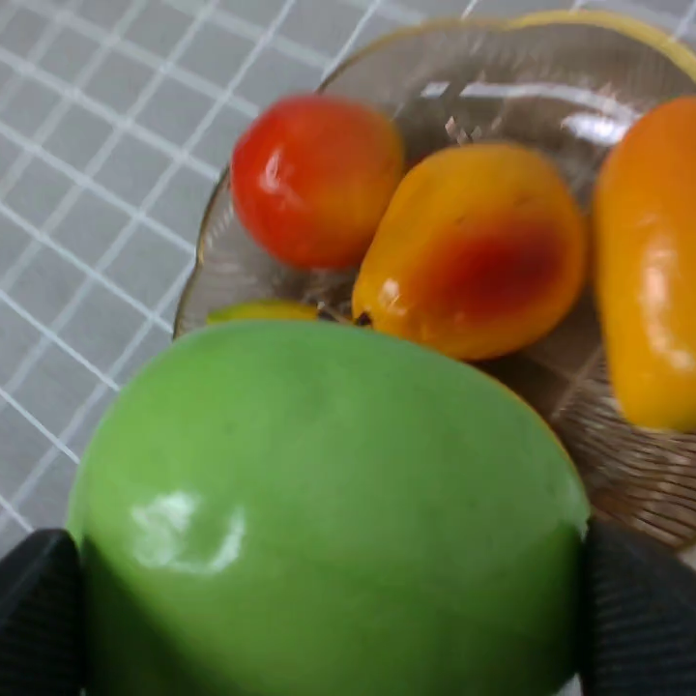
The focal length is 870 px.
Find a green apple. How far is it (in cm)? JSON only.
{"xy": [329, 504], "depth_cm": 9.1}
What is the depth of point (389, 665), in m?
0.090
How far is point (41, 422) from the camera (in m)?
0.404
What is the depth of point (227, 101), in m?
0.434
